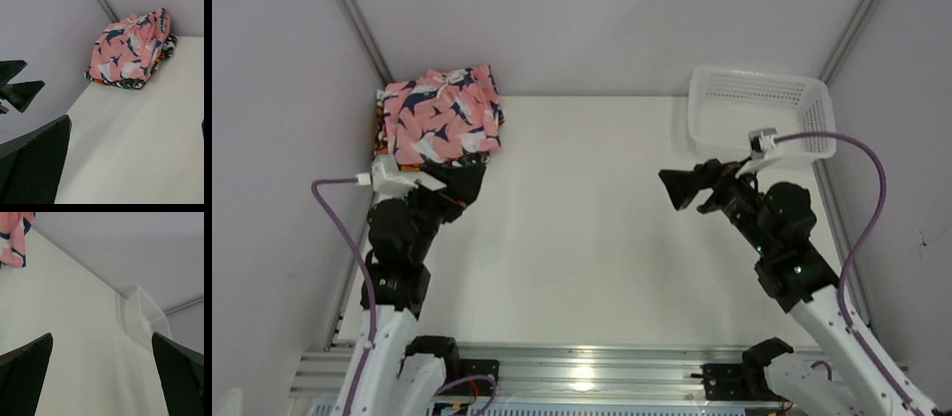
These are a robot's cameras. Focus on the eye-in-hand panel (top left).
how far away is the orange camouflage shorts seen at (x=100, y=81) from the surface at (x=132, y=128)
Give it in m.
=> My estimate is 0.282 m.
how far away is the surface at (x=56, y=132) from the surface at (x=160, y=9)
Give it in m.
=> My estimate is 0.673 m.
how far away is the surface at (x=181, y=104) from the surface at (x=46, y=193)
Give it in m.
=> My estimate is 0.517 m.
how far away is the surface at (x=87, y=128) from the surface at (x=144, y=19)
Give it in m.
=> My estimate is 0.410 m.
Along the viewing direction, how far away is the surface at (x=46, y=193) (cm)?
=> 11.3 cm.
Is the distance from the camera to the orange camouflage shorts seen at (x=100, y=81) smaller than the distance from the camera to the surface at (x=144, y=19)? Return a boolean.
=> false
